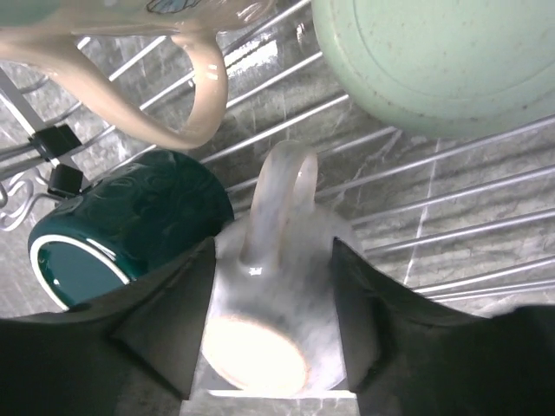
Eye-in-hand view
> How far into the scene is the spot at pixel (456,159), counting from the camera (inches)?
about 8.2 inches
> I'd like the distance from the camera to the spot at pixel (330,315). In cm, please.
about 13.9 centimetres
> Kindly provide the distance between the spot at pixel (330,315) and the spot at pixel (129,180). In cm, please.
about 12.9 centimetres
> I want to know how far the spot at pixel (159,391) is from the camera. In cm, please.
about 8.6 centimetres
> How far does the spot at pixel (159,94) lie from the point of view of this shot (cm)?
about 25.2 centimetres
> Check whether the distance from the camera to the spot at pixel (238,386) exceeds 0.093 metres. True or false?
true
